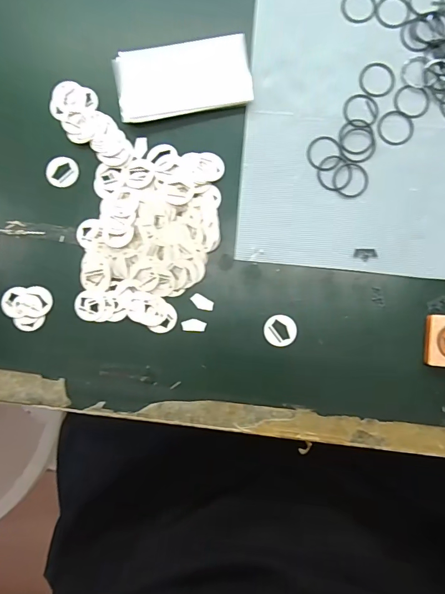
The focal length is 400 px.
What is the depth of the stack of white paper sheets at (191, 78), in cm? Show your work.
Edge pixels: (117, 90), (249, 69)
True size ~ 8.1 cm
Size in the image = sqrt((249 - 117)**2 + (90 - 69)**2) = 134 px
Depth = focal length * true size / size in the image = 400 * 8.1 / 134 = 24.2 cm
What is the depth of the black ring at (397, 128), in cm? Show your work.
Edge pixels: (376, 128), (413, 128)
True size ~ 2.2 cm
Size in the image = 413 - 376 = 37 px
Depth = focal length * true size / size in the image = 400 * 2.2 / 37 = 23.8 cm
